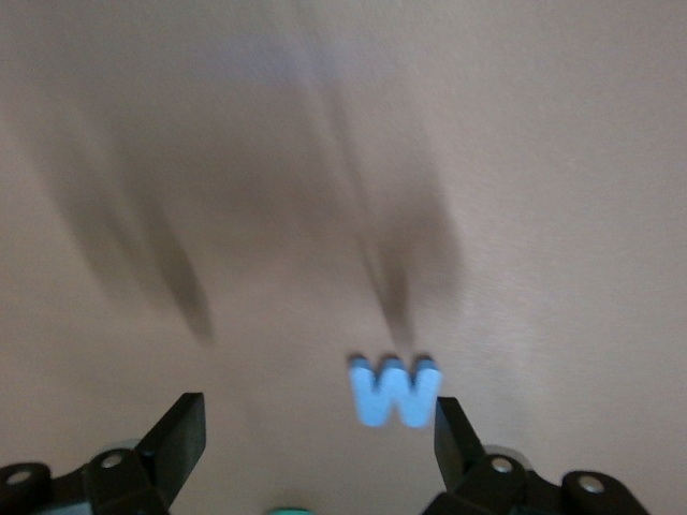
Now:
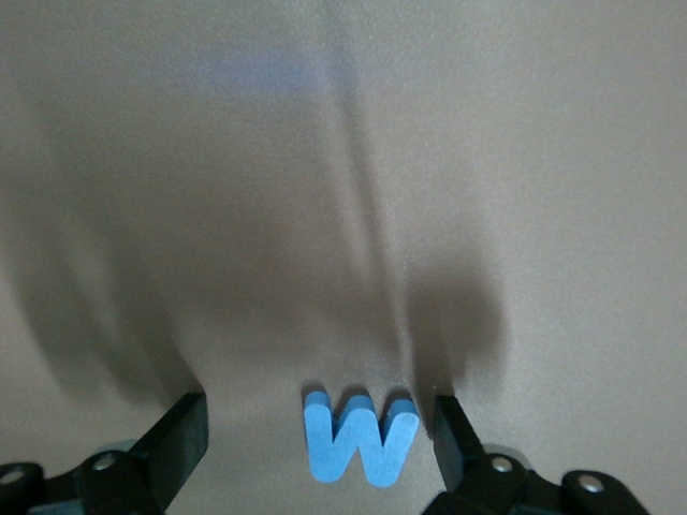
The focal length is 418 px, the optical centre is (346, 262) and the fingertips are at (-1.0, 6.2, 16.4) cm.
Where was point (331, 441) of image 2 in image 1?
[372, 395]
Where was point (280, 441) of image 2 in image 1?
[332, 396]
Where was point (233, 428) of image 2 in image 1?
[295, 389]
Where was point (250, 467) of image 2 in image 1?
[312, 417]
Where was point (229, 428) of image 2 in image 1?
[292, 389]
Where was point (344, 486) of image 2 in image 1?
[385, 429]
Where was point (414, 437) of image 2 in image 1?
[437, 387]
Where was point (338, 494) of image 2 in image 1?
[381, 435]
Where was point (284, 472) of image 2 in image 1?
[339, 421]
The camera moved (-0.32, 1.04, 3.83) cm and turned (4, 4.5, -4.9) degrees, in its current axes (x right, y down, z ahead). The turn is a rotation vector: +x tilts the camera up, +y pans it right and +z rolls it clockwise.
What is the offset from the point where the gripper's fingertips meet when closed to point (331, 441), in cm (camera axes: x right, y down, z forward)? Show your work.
In image 1: (372, 395)
Lens distortion: small, but the parallax is too slight for a reliable depth
Depth by eye ≈ 13.9 cm
Right of the camera = (x − centre x) × depth ÷ focal length = (331 − 346) × 13.9 ÷ 418 = -0.5 cm
Down from the camera = (y − centre y) × depth ÷ focal length = (441 − 262) × 13.9 ÷ 418 = 6.0 cm
Offset = (right, down, depth) − fingertips = (-0.5, 6.0, 13.9) − (-1.0, 6.2, 16.4) = (0.5, -0.2, -2.5) cm
Would the fingertips close on that exact spot? yes
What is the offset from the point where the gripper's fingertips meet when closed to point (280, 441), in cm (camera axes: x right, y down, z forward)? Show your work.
In image 1: (332, 396)
Lens distortion: small
Corrected for the turn = (332, 396) rotated by (-4, -4.5, 4.9) degrees = (285, 427)
Shift in y = 427 − 441 = -14 px
Pixels from centre = 427 − 262 = 165 px
Depth = (focal length × move down − pixels from centre × move ahead) ÷ shift = (418 × 1.04 − 165 × 3.83) ÷ (-14) = (434.72 − 631.95) ÷ (-14) = -197.23 ÷ (-14) = 14.1 cm
Right of the camera = (x − centre x) × depth ÷ focal length = (280 − 346) × 14.1 ÷ 418 = -2.2 cm
Down from the camera = (y − centre y) × depth ÷ focal length = (441 − 262) × 14.1 ÷ 418 = 6.0 cm
Offset = (right, down, depth) − fingertips = (-2.2, 6.0, 14.1) − (-1.0, 6.2, 16.4) = (-1.2, -0.2, -2.3) cm
Would the fingertips close on that exact spot? yes
